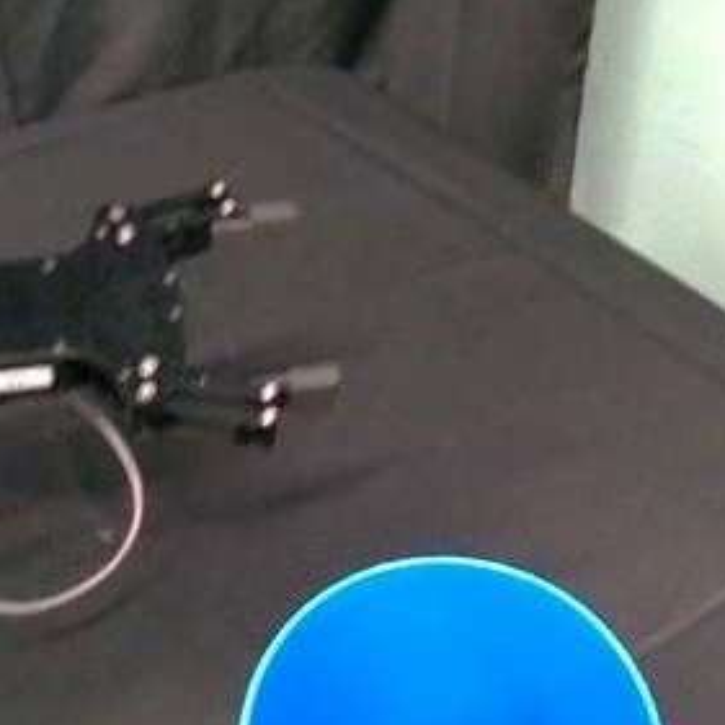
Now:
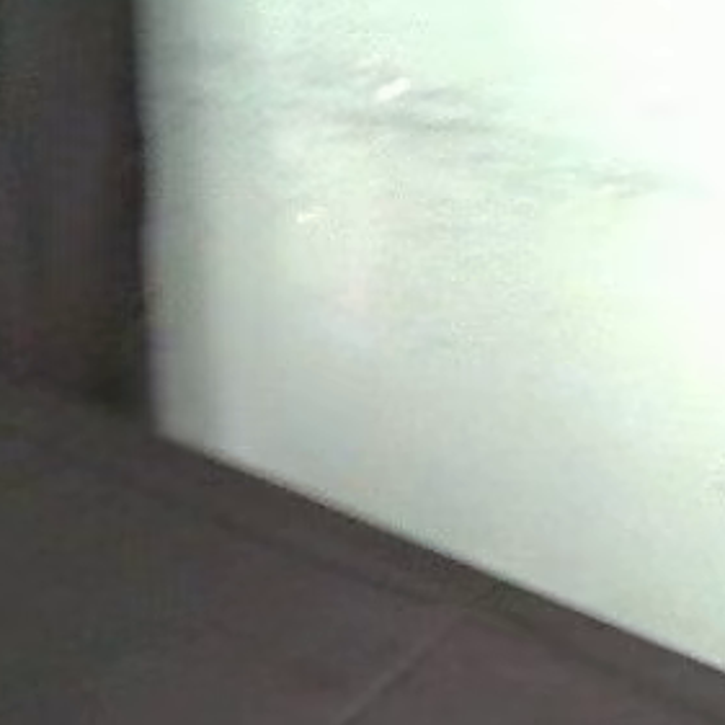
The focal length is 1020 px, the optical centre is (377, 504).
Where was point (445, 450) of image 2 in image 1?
out of view
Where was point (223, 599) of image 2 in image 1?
[646, 422]
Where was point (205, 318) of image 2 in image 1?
[632, 80]
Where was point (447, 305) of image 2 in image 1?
out of view
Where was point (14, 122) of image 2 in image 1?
out of view
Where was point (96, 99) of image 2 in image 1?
out of view
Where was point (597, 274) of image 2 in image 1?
out of view
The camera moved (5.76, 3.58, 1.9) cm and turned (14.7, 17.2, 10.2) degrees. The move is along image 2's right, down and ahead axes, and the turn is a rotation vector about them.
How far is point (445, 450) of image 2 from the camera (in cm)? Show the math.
In image 1: out of view, so can't triangulate
Depth by eye ≈ 87.1 cm
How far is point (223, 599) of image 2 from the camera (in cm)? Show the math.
In image 1: (646, 422)
Lens distortion: small
With the camera's turn undone = (646, 422) rotated by (-14.7, -17.2, -10.2) degrees = (340, 666)
Parallax in x = 340 - 223 = 117 px
Pixels from centre = 340 - 377 = -37 px
Depth = (focal length × move right - pixels from centre × move ahead) / parallax = (1020 × 5.76 - (-37) × 1.9) / 117 = (5875.2 - (-70.3)) / 117 = 5945.5 / 117 = 50.8 cm
